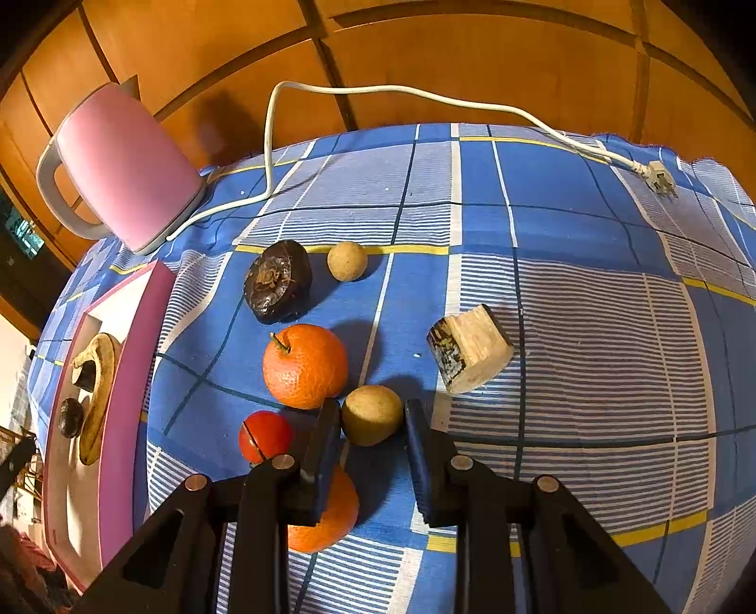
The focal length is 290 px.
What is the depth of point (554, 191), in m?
0.171
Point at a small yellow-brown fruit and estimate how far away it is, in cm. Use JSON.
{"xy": [372, 413], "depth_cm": 10.9}
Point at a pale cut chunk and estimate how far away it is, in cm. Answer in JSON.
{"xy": [470, 348], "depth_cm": 10.2}
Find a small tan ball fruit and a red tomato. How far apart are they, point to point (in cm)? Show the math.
Small tan ball fruit: at (347, 261), depth ≈ 16.0 cm
Red tomato: at (264, 435), depth ≈ 11.1 cm
Offset in the image plane ≈ 8.9 cm
Depth offset = 16.0 − 11.1 = 4.9 cm
Straight-line distance = √(offset in the image plane² + depth offset²) = √(8.9² + 4.9²) = 10.2 cm
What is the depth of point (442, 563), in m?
0.085
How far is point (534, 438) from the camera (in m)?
0.103
